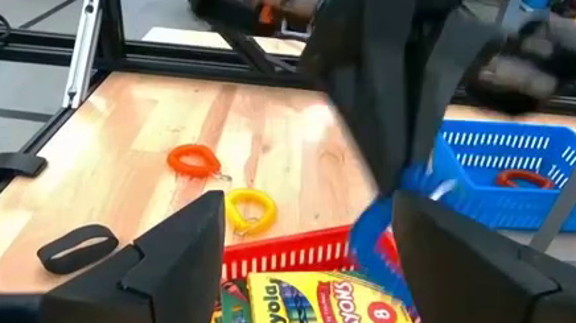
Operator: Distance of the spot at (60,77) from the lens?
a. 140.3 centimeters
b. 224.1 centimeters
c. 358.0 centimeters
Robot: b.
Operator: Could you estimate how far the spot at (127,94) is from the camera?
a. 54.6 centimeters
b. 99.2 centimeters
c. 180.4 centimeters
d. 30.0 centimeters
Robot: a.
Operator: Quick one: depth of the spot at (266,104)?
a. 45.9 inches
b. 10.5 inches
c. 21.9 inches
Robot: c.
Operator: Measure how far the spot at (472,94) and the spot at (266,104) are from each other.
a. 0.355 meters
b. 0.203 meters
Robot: a.
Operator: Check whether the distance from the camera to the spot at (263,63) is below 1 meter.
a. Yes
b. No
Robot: a.
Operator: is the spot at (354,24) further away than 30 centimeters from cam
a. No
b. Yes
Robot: a.
